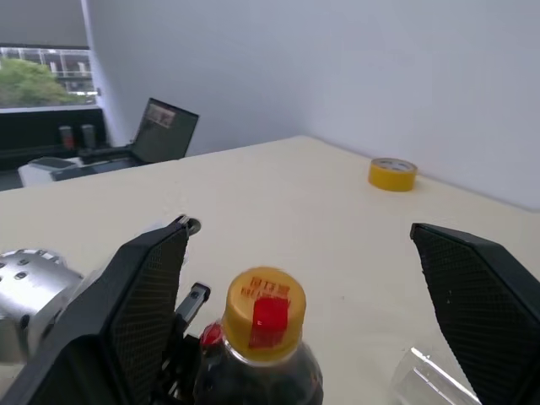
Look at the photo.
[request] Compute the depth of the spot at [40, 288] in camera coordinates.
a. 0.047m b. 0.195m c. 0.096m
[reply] b. 0.195m
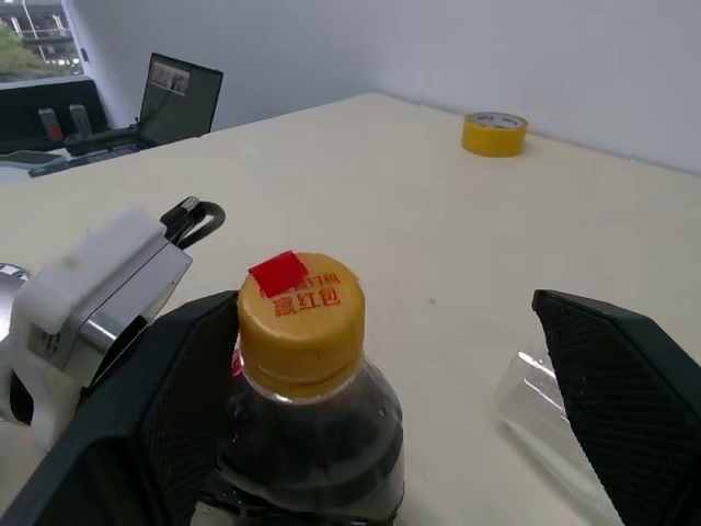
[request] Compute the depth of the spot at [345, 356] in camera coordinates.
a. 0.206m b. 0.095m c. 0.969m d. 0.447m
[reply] b. 0.095m
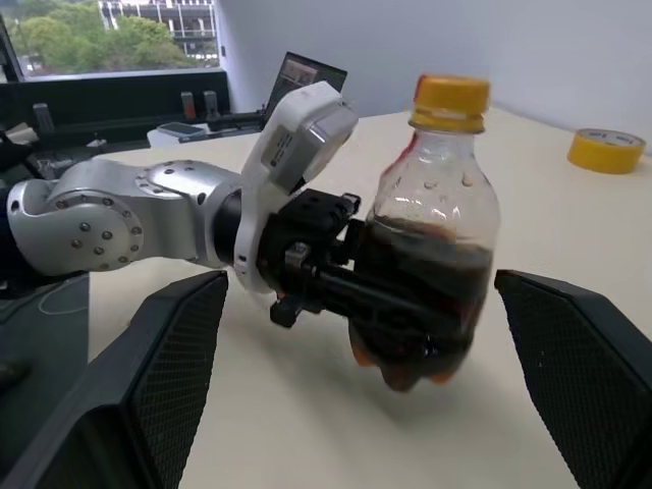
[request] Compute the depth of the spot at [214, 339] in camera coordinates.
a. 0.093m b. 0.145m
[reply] a. 0.093m
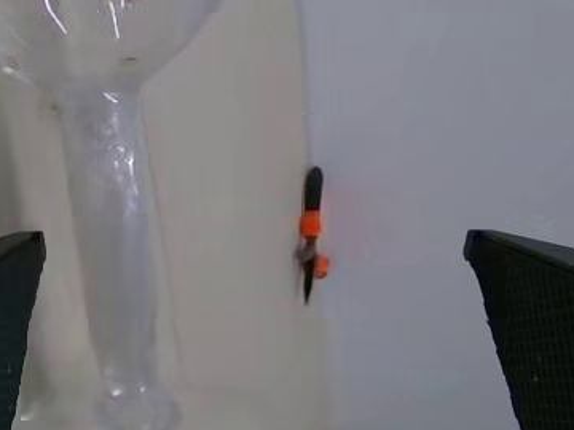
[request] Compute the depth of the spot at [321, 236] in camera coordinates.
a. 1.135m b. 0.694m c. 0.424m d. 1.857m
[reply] b. 0.694m
